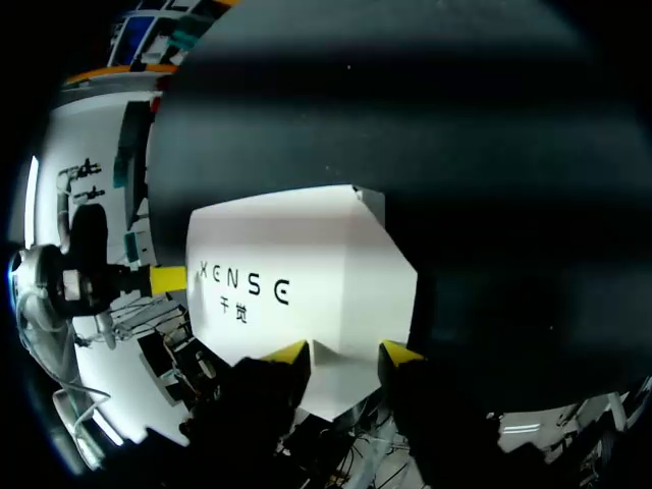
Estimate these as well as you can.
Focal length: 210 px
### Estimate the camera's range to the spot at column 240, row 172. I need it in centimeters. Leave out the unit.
19.4

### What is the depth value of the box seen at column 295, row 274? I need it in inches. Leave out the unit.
4.6

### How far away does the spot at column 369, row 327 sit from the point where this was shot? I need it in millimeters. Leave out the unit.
104

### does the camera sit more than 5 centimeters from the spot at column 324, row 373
yes

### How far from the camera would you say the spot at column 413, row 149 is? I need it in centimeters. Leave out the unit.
11.5

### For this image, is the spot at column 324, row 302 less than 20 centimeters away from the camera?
yes

